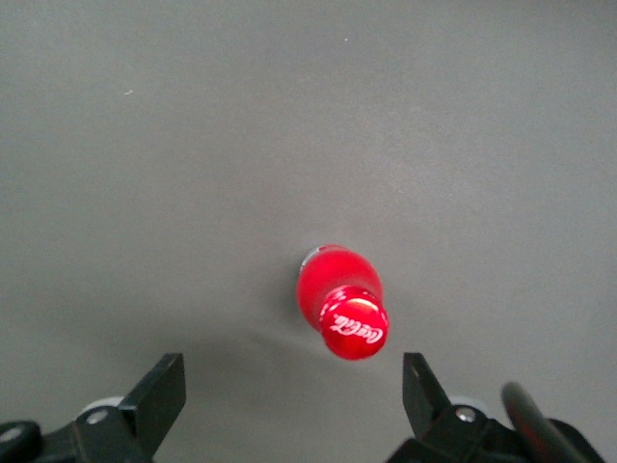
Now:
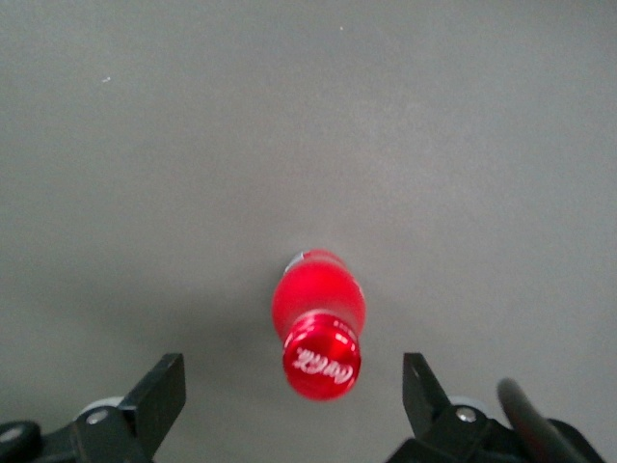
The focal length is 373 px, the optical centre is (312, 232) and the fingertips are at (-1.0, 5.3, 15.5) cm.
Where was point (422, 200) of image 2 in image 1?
[426, 196]
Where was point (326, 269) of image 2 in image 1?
[347, 255]
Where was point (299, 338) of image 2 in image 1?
[333, 308]
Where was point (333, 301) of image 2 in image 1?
[358, 278]
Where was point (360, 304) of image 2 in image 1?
[379, 285]
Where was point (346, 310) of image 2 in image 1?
[370, 285]
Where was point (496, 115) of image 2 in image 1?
[491, 115]
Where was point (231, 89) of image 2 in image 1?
[246, 97]
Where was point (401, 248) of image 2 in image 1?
[408, 241]
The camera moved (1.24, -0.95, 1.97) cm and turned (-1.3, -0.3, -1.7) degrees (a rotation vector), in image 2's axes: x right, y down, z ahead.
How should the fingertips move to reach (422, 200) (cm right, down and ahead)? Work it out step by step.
Match in image 1: (426, 196)
Lens distortion: small
Without the rotation = (426, 196) rotated by (1.3, 0.3, 1.7) degrees = (430, 191)
Shift in y = 191 - 200 = -9 px, too small to triangulate
Estimated depth ≈ 30.3 cm
Right of the camera = (x - centre x) · depth / focal length = (422 - 312) · 30.3 / 373 = 8.9 cm
Down from the camera = (y - centre y) · depth / focal length = (200 - 232) · 30.3 / 373 = -2.6 cm
From the fingertips = (right, down, depth) - fingertips = (8.9, -2.6, 30.3) - (-1.0, 5.3, 15.5) = (9.9, -7.9, 14.8) cm
Between the fingers? no
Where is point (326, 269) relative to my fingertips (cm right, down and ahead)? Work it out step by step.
Match in image 1: (347, 255)
Lens distortion: small
Without the rotation = (347, 255) rotated by (1.3, 0.3, 1.7) degrees = (348, 248)
Shift in x = 348 - 326 = 22 px
Pixels from centre = 348 - 312 = 36 px
Depth = (focal length · move right - pixels from centre · move ahead) / shift = (373 · 1.24 - 36 · 1.97) / 22 = (462.52 - 70.92) / 22 = 391.6 / 22 = 17.8 cm
Right of the camera = (x - centre x) · depth / focal length = (326 - 312) · 17.8 / 373 = 0.7 cm
Down from the camera = (y - centre y) · depth / focal length = (269 - 232) · 17.8 / 373 = 1.8 cm
From the fingertips = (right, down, depth) - fingertips = (0.7, 1.8, 17.8) - (-1.0, 5.3, 15.5) = (1.7, -3.5, 2.3) cm
Between the fingers? no
